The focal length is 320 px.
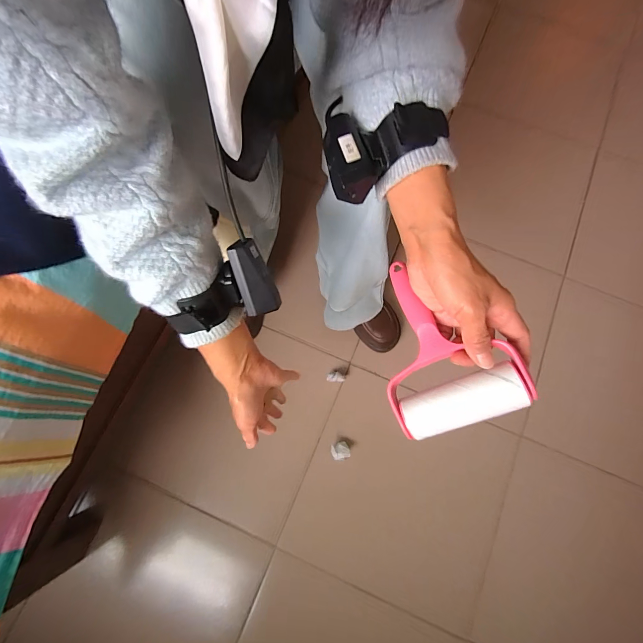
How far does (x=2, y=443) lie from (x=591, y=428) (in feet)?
4.581

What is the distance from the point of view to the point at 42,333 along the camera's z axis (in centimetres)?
30.0

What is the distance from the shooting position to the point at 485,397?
27.3cm

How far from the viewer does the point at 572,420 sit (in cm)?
109.0

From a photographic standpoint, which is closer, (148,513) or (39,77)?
(39,77)

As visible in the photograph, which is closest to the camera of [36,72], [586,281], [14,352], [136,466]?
[36,72]

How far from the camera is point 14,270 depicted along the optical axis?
273mm

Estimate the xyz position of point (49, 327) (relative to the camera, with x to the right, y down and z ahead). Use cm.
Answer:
(-26.3, 0.7, 30.6)

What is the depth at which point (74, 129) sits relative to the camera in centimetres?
18.3

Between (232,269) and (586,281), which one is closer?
(232,269)

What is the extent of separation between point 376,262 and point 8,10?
43.1 cm

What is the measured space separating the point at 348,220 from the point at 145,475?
26.09 inches

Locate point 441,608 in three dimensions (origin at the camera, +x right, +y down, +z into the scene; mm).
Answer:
(239, 576, 630)

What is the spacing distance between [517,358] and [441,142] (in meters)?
0.187

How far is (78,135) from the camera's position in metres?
0.185

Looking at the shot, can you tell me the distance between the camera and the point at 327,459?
0.697m

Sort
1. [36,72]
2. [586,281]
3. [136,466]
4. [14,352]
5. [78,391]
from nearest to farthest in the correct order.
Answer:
1. [36,72]
2. [14,352]
3. [78,391]
4. [136,466]
5. [586,281]

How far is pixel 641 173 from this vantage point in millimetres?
1232

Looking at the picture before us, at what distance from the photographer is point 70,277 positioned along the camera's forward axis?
0.310 metres

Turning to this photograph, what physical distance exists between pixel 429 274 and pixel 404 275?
0.280 ft

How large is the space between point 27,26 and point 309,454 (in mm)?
706

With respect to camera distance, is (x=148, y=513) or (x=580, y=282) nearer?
(x=148, y=513)

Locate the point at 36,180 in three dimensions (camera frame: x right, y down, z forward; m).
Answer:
(-0.171, -0.084, 0.191)
